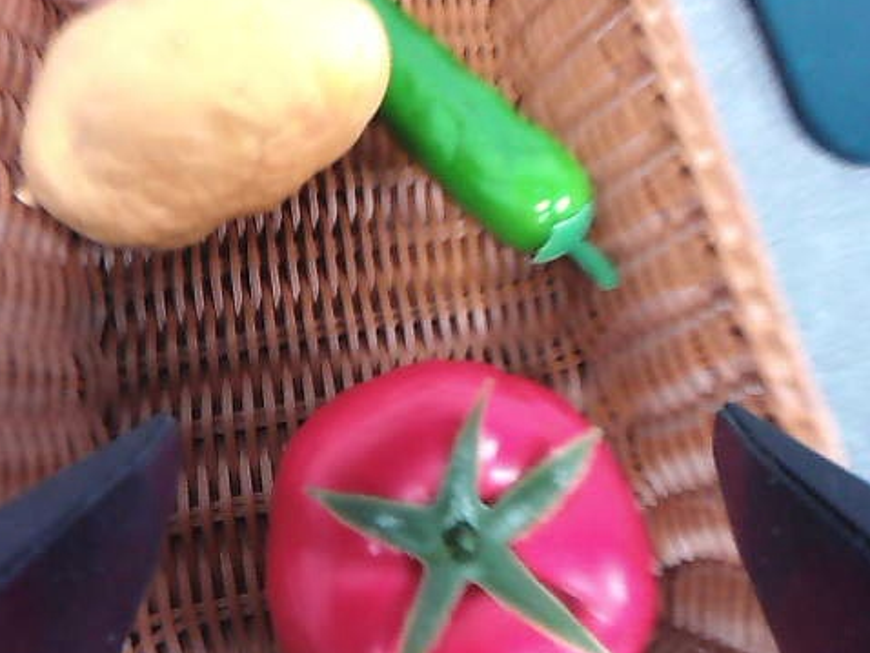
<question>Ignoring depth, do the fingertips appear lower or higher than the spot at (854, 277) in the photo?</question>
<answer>In the photo, the fingertips appear lower than the spot at (854, 277).</answer>
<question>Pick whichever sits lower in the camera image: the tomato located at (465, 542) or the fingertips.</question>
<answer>The tomato located at (465, 542) is lower in the camera image.</answer>
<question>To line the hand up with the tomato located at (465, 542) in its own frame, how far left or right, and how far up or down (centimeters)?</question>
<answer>It's 0.2 cm right and 3.5 cm down.</answer>
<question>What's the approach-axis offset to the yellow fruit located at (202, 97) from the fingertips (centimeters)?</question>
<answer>Looks like 8.4 cm.</answer>
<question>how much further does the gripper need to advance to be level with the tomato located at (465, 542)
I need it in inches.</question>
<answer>Around 0.7 in to go.</answer>
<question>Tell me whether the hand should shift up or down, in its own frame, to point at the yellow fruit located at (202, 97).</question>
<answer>The gripper should go up.</answer>
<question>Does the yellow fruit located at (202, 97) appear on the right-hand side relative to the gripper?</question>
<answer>No.</answer>
